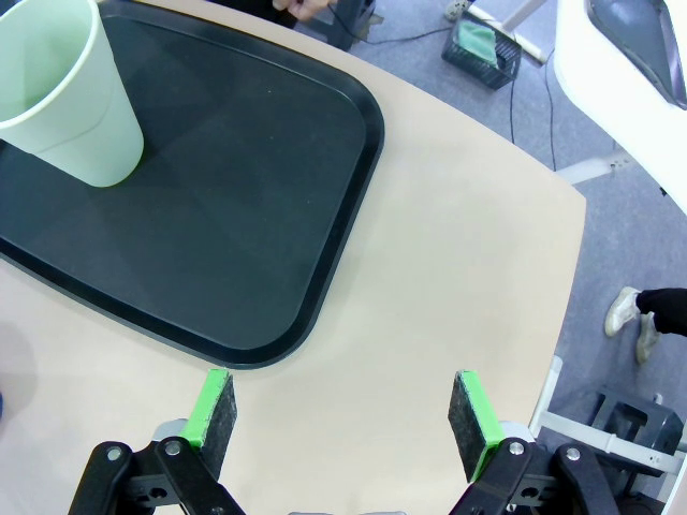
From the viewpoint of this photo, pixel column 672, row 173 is 46.9 centimeters away.
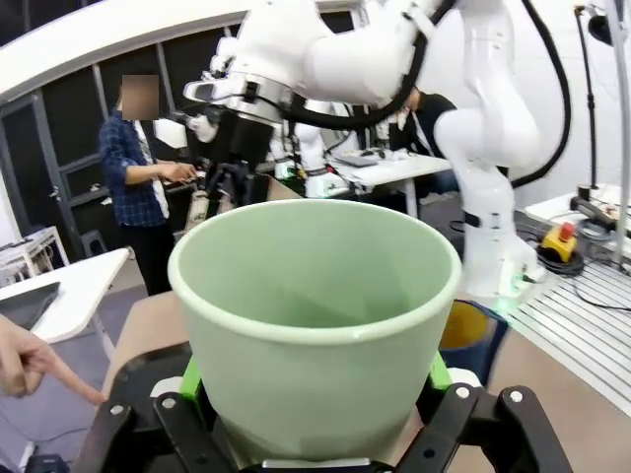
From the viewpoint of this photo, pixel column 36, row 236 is 317.1 centimeters away.
